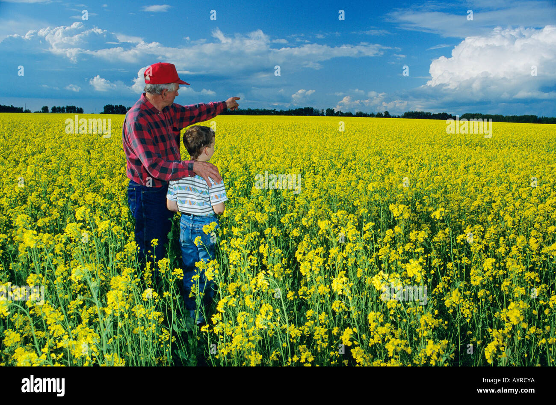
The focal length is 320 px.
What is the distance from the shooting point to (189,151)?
2.97 meters

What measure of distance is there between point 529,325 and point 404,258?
121 centimetres

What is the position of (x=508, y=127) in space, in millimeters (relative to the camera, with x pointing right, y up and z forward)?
(18291, 5916, 25562)

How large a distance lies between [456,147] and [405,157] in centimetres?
470

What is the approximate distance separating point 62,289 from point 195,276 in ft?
4.40

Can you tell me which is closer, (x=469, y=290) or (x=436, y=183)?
(x=469, y=290)

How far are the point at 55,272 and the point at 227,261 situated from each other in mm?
1552

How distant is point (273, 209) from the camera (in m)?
4.00

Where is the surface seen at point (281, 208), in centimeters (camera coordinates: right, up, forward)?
(6, -10, 554)

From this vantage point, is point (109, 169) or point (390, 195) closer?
point (390, 195)

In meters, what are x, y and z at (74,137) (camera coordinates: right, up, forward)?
(-8.78, 2.80, 13.91)

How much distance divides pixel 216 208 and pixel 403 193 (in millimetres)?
4156

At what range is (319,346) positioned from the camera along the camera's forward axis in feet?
7.74

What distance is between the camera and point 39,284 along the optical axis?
2.90 meters

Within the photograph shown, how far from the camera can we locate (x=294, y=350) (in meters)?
2.54

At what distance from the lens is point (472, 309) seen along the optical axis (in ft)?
8.62

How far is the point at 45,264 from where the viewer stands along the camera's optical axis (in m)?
3.13

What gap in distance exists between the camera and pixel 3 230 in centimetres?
438

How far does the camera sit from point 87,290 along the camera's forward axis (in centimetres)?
336

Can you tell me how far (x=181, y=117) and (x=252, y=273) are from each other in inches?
82.8
